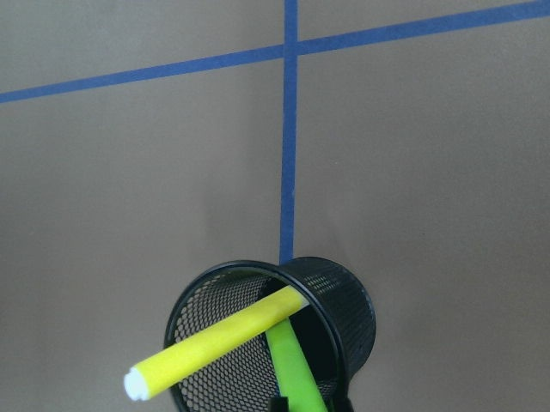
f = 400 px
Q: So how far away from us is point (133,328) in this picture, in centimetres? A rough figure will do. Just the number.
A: 32
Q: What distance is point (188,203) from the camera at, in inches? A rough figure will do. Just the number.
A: 12
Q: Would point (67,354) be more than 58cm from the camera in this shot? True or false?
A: False
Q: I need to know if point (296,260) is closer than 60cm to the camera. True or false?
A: True
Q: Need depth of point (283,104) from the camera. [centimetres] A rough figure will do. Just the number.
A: 28
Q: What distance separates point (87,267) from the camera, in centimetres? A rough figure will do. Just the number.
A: 34
